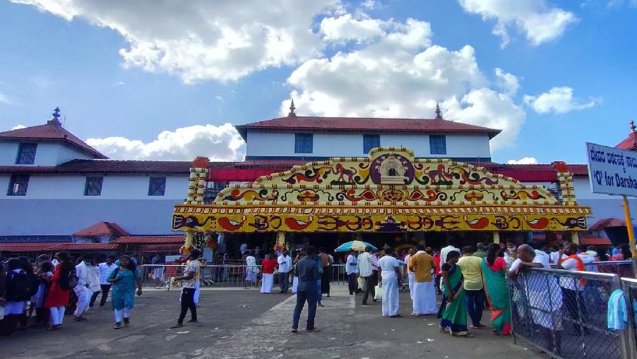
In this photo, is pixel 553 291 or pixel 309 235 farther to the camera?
pixel 309 235

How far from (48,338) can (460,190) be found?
14.9 metres

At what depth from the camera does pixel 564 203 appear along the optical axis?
17.1 m

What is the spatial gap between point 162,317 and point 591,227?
2436cm

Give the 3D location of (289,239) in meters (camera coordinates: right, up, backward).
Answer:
(-1.26, -2.73, -18.32)

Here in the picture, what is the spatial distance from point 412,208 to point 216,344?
11.7 m

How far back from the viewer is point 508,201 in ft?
55.2

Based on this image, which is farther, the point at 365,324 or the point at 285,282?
the point at 285,282

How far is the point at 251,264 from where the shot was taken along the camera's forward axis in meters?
16.9

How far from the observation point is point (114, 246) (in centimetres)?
2354

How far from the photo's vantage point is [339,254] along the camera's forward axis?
2067 cm

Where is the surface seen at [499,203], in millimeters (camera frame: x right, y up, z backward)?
(7981, -1071, -16824)

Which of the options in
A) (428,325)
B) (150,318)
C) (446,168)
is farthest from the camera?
(446,168)

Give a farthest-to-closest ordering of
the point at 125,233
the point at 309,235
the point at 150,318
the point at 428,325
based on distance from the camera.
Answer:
the point at 125,233 > the point at 309,235 > the point at 150,318 > the point at 428,325

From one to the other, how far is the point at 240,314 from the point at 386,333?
4.00 m

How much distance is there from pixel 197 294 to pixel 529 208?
557 inches

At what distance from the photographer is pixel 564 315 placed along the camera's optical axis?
4.75m

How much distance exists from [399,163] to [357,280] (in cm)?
640

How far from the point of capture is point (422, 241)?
17632mm

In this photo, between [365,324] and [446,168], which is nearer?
[365,324]

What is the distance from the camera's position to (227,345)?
6671 mm

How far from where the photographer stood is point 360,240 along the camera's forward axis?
17.2 meters

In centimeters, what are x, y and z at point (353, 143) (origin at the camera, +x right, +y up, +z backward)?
(244, 240, -2633)
